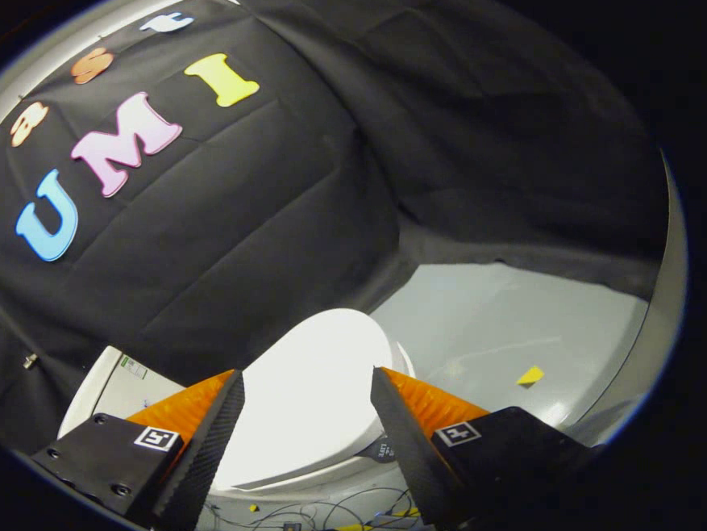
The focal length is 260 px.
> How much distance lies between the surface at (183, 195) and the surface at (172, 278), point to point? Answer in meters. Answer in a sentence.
A straight line from the surface at (183, 195) to the surface at (172, 278) would be 0.305m long.
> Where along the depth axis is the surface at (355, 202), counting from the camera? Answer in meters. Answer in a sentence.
From where the picture was taken, the surface at (355, 202) is about 0.932m away.
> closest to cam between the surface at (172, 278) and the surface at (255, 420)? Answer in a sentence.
Of the surface at (172, 278) and the surface at (255, 420), the camera is closer to the surface at (255, 420).
